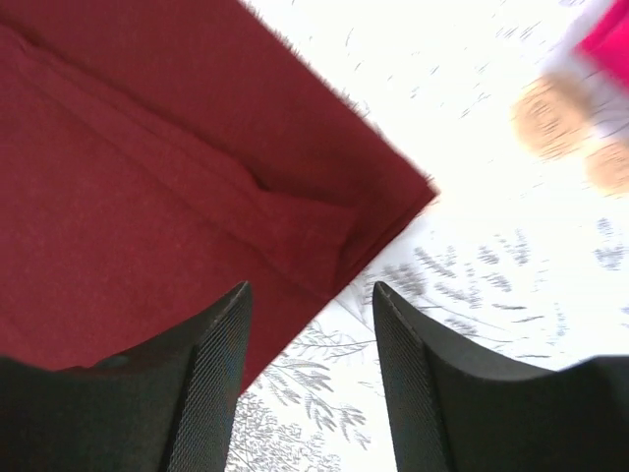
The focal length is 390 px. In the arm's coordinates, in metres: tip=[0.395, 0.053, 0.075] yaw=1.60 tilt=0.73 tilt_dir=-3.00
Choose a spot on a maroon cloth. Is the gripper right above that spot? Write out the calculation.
Maroon cloth: at (182, 164)
Where the gripper would land: (323, 259)
Offset right in the image ≈ -0.078 m
Offset up in the image ≈ 0.050 m
Image right, in the arm's axes = (cos(yaw), sin(yaw)) = (cos(1.60), sin(1.60)) = (-0.029, 1.000)
Image up, in the arm's axes = (-sin(yaw), cos(yaw)) = (-1.000, -0.029)
Move = offset right × image right + offset up × image up = -0.078 × (-0.029, 1.000) + 0.050 × (-1.000, -0.029) = (-0.048, -0.079) m
Target = tip + move = (0.395, 0.053) + (-0.048, -0.079) = (0.347, -0.026) m
Length of the move = √((-0.048)² + (-0.079)²) = 0.092 m
Lined up (within 0.02 m)? 0.092 ≥ 0.02, so no
